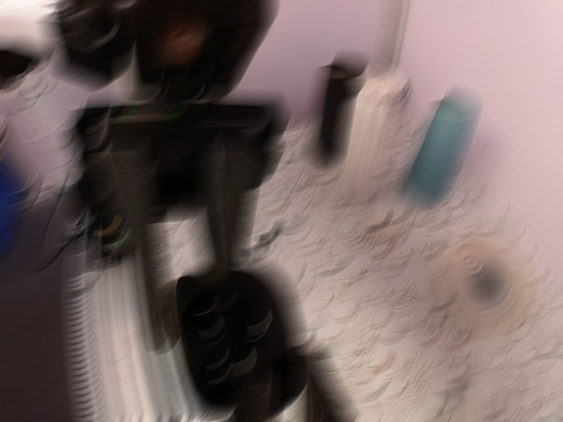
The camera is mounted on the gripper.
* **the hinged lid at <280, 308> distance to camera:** 92 millimetres
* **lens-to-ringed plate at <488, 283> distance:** 440 millimetres
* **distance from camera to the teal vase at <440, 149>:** 478 millimetres
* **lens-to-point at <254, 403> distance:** 63 millimetres
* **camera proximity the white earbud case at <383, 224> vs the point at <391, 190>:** the white earbud case at <383, 224>
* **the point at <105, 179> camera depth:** 102 millimetres
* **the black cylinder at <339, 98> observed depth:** 522 millimetres
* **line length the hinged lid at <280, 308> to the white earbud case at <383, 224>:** 462 millimetres
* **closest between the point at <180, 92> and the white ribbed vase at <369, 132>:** the point at <180, 92>
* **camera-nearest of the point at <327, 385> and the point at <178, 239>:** the point at <327, 385>
